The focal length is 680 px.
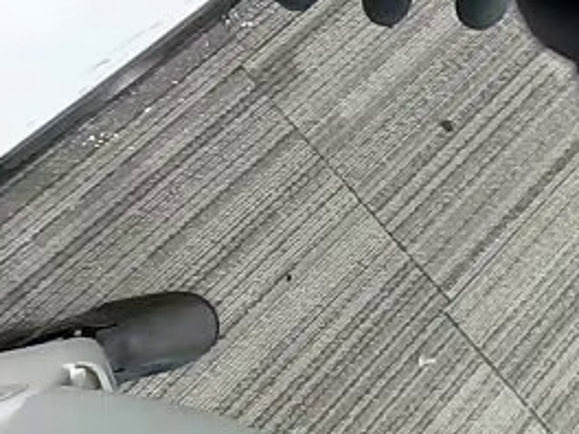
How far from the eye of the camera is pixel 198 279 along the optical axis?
0.616 meters

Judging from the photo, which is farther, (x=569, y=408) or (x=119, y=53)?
(x=569, y=408)

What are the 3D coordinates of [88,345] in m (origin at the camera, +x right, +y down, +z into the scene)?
(-0.154, 0.099, 0.549)

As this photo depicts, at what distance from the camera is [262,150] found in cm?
63.9

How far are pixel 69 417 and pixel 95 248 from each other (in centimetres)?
39.1

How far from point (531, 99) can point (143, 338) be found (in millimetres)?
455

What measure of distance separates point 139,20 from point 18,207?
0.188m

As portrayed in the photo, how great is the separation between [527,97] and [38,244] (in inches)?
19.52

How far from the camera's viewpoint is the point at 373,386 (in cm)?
64.0

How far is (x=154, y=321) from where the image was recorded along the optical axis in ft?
1.912

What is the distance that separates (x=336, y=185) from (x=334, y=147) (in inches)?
1.43

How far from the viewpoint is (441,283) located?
0.662 meters

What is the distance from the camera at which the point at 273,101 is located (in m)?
0.646

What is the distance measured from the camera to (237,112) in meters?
0.638

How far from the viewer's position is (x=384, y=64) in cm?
67.3

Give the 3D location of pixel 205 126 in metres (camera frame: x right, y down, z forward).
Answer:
(-0.076, -0.084, 0.630)

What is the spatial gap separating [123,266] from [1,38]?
0.223 m

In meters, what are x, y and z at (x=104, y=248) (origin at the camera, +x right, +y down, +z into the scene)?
(-0.158, 0.027, 0.603)

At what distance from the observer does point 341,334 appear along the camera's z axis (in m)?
0.638

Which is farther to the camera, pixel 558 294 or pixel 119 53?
pixel 558 294
